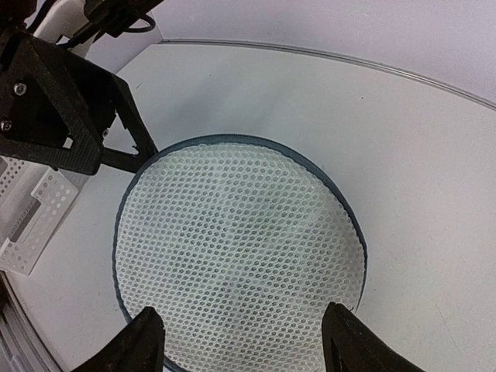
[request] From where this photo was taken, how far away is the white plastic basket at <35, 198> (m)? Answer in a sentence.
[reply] The depth is 0.322m.
